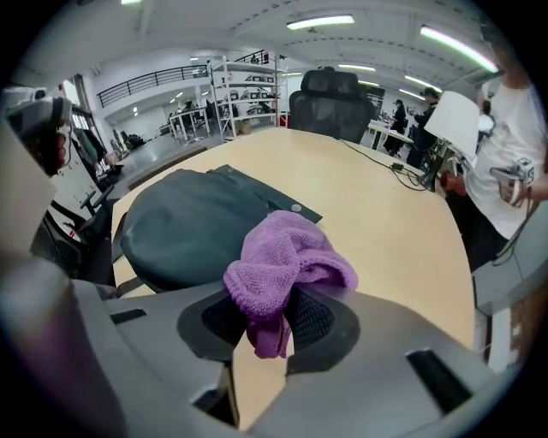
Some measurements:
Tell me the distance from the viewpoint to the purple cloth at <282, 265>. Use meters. That's 0.084 meters.
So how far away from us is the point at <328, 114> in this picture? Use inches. I'd say 24.6 inches.
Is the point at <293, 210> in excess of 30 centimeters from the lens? No.
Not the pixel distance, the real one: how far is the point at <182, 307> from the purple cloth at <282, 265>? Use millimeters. Approximately 63 millimeters.
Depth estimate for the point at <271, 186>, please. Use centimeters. Around 30.0 centimeters.
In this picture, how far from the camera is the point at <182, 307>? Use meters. The point at <182, 307> sits about 0.047 meters away.
